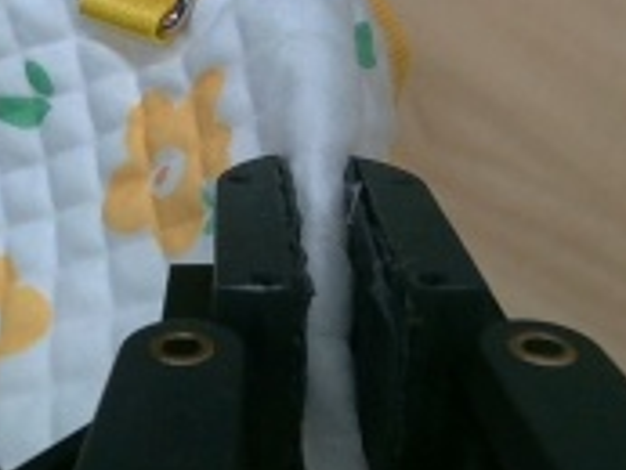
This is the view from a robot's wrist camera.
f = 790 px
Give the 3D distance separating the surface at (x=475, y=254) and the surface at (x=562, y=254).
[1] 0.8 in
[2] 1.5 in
1
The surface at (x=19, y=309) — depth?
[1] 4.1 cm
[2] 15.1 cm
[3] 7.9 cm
2
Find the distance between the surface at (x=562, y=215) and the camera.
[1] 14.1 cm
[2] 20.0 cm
2
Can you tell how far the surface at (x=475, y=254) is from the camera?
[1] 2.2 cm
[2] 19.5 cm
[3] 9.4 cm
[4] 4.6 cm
2
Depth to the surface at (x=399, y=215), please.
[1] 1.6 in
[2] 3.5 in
2
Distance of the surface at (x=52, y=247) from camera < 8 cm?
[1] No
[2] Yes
1
